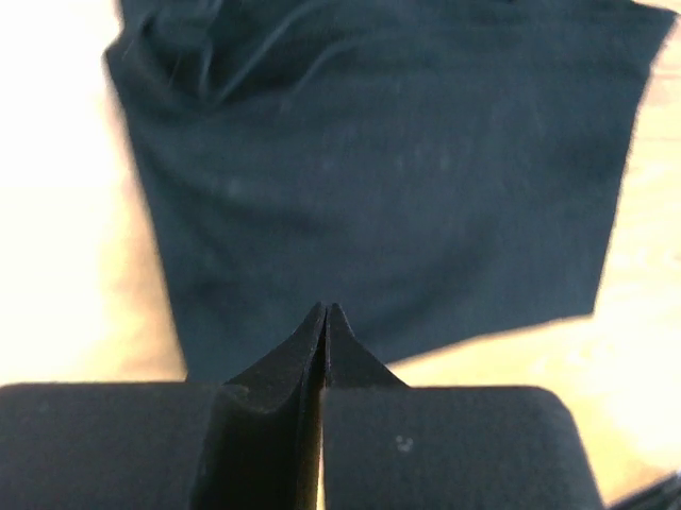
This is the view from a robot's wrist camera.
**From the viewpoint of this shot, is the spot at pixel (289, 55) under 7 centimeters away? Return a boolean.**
False

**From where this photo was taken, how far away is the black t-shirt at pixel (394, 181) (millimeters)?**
Approx. 201 millimeters.

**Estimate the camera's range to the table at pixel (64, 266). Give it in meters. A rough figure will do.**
Approx. 0.16 meters.

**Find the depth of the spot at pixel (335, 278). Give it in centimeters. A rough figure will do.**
Approx. 20 centimeters.

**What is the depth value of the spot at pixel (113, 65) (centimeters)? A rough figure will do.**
Approx. 14 centimeters.

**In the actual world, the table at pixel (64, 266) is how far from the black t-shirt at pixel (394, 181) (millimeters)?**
Approx. 144 millimeters.

